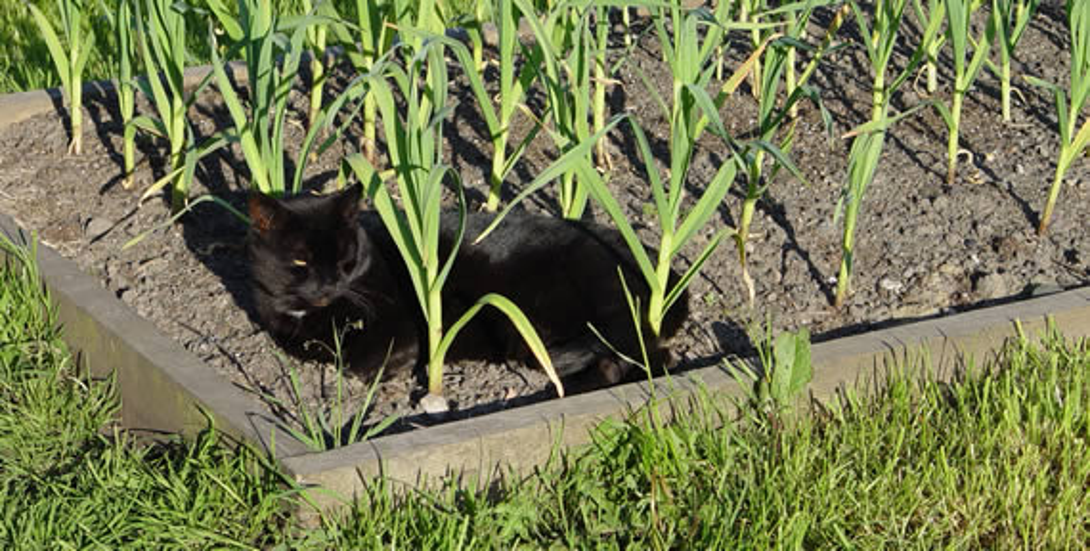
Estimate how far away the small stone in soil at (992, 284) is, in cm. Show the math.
Opposite edges: (972, 290), (1008, 290)
Real size ≈ 9.1 cm
Size in the image = 1008 - 972 = 36 px
Focal length ≈ 1490 px
Depth = focal length · real size / size in the image = 1490 · 9.1 / 36 = 376.6 cm
